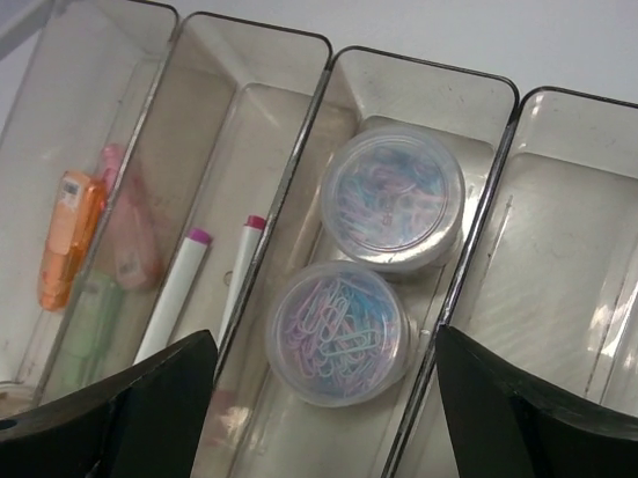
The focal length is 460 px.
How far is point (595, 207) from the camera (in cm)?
21.6
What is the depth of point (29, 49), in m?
0.327
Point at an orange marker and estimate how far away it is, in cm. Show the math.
Location: (81, 196)
Opposite edges: (51, 311), (87, 175)
Span in pixels = √((87 − 51)² + (311 − 175)²) = 141 px
Physical span ≈ 8.4 cm
Depth = focal length × physical span / span in pixels = 460 × 8.4 / 141 = 27.4 cm
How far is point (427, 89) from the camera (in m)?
0.203
